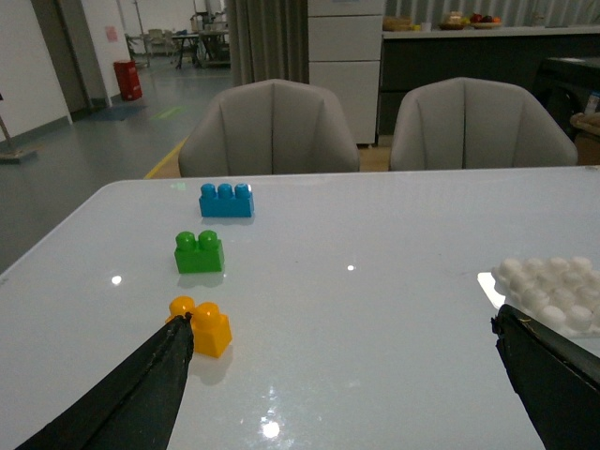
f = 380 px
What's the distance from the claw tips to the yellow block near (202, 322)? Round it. The yellow block near (202, 322) is 33cm away.
